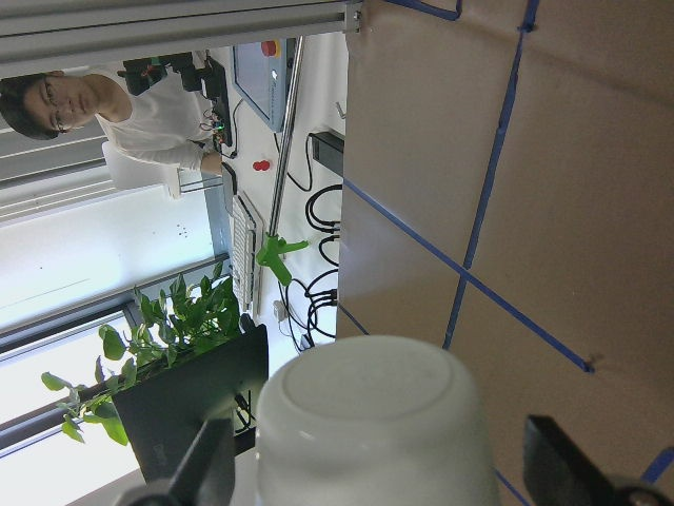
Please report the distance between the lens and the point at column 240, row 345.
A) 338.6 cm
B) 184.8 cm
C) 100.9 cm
C
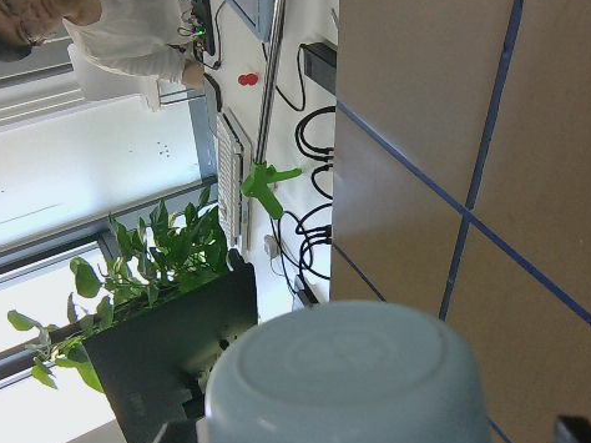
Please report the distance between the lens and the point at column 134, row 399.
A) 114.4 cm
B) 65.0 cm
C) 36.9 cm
A
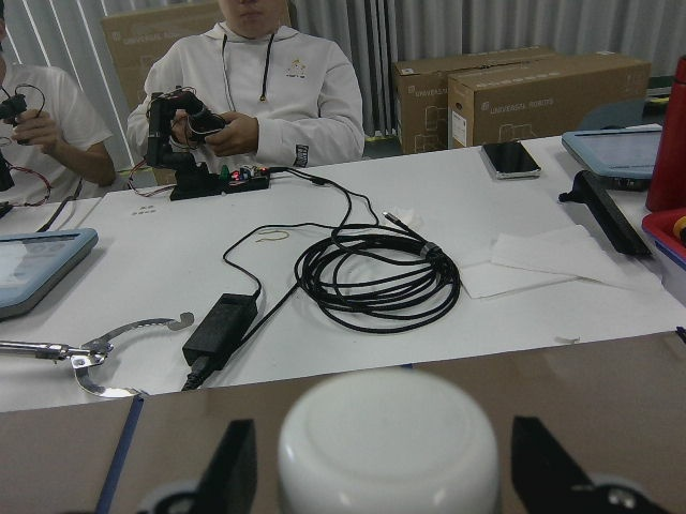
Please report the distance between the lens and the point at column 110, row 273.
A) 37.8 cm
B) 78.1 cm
B
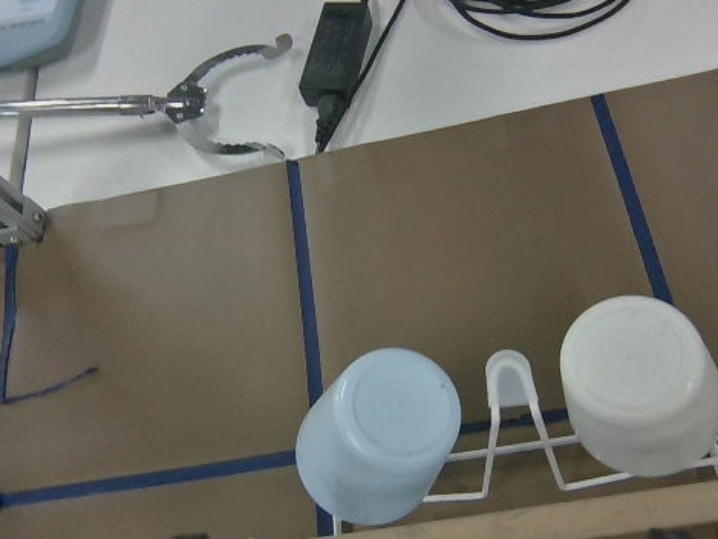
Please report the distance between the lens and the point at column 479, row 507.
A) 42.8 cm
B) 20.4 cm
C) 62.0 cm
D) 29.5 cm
A
